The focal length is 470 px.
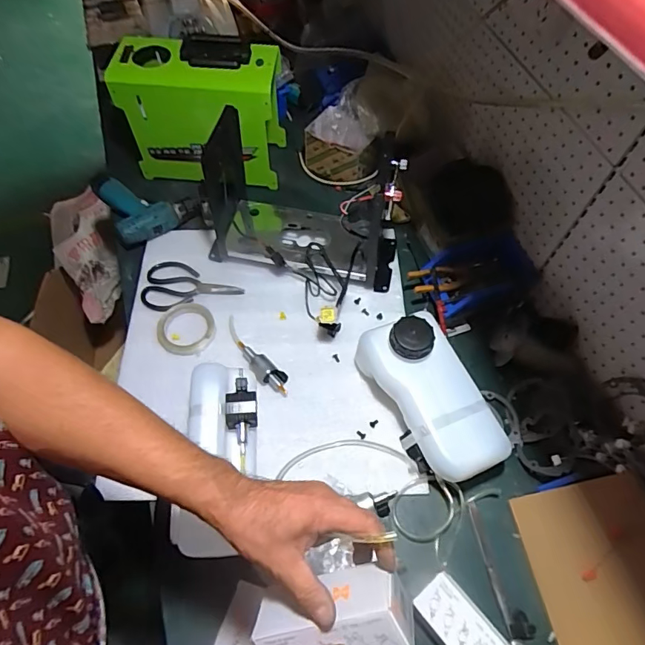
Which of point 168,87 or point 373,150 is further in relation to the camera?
point 373,150

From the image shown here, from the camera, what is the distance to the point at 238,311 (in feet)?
2.803

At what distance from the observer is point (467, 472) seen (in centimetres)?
65.4

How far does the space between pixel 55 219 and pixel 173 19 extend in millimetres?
894

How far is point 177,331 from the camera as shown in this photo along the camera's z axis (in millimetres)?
828

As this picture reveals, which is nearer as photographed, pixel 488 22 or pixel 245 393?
pixel 245 393

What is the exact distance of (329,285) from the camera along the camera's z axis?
0.884 meters

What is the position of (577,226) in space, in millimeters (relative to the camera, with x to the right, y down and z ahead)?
(404, -152, 736)

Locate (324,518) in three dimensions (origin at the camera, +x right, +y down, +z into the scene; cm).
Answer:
(0.2, 16.8, 39.9)

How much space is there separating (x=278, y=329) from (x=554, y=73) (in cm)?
60.3

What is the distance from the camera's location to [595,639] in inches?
23.49

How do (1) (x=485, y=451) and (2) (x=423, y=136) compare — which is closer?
(1) (x=485, y=451)

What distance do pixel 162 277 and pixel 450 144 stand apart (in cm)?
64.5

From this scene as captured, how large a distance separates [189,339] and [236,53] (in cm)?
52.5

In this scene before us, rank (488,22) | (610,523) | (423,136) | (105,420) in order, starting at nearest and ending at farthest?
(105,420) < (610,523) < (488,22) < (423,136)

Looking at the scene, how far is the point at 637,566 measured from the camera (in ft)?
1.963

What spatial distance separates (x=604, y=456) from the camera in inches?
26.69

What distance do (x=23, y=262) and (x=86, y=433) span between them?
157.4cm

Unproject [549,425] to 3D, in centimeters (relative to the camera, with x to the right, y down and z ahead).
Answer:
(36.1, 16.4, 73.9)

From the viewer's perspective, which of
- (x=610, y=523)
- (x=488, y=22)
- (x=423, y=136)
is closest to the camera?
(x=610, y=523)

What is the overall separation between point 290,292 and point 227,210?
0.227m

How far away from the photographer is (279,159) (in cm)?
109.6

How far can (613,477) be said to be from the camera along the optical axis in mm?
639
